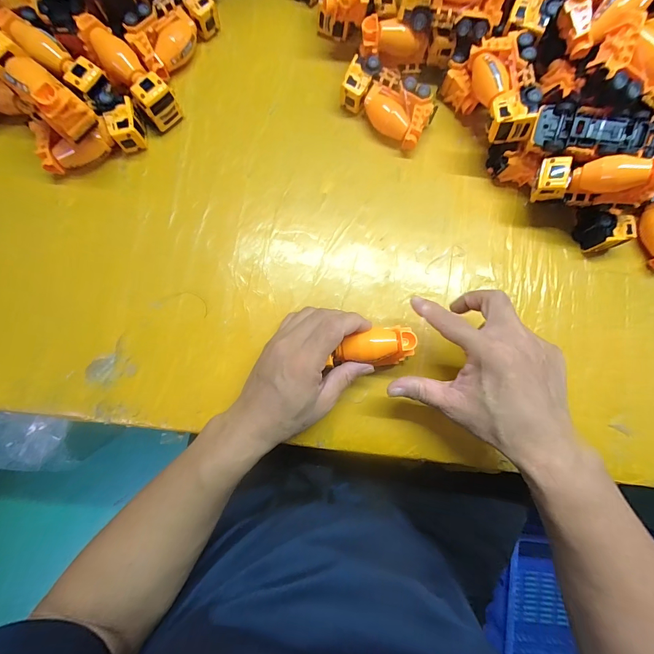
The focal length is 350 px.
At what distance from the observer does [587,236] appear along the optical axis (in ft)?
1.258

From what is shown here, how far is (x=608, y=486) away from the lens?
0.257 m

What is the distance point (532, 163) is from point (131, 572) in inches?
21.49

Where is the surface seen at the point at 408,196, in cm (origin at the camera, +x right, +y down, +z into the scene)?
(9.3, -14.7, 39.7)

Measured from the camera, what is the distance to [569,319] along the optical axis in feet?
1.245

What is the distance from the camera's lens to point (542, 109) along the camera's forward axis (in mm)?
338

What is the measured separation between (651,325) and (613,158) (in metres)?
0.191

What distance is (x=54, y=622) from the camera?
0.265m

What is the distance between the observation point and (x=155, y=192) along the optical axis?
15.37 inches

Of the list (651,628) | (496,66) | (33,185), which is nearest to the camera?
(651,628)

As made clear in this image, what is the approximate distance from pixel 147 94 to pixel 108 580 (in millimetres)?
449

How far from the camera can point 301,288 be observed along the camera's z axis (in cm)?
37.8

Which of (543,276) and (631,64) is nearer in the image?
(631,64)

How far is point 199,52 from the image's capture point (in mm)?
415

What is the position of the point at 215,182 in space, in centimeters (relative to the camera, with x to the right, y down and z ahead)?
(-12.5, -16.1, 39.4)

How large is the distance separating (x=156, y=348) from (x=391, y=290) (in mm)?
255

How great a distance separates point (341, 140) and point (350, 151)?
0.056 feet

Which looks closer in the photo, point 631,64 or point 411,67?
point 631,64

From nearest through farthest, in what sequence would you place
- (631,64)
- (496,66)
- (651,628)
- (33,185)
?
(651,628)
(631,64)
(496,66)
(33,185)

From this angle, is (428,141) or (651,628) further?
(428,141)

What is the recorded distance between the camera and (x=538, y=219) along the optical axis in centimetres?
39.7

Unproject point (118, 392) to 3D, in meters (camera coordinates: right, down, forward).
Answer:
(-0.211, 0.067, 0.356)

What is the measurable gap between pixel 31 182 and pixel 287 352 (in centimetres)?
35.4
